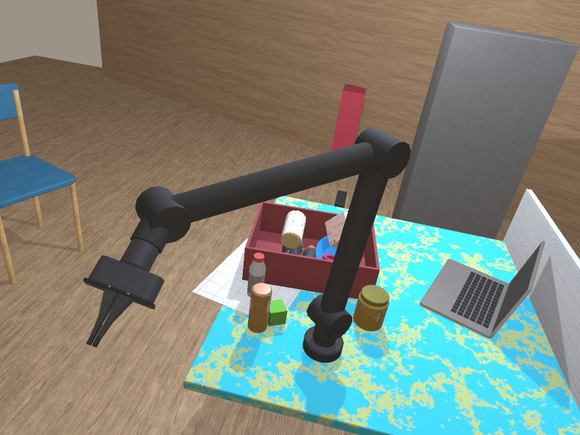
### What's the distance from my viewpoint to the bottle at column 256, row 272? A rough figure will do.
1.2 m

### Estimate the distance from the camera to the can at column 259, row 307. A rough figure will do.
1.1 m

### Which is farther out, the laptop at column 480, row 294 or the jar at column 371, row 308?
the laptop

